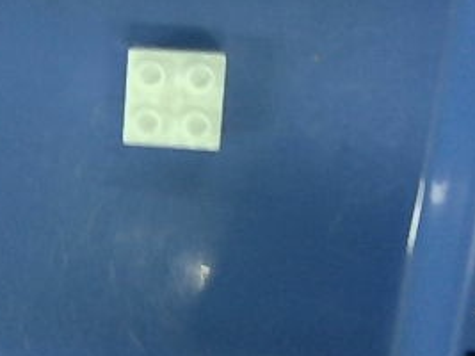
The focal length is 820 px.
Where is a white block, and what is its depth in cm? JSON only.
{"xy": [173, 86], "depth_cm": 27.4}
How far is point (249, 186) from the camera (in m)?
0.299
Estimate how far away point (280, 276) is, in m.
0.302
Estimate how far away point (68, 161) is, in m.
0.301
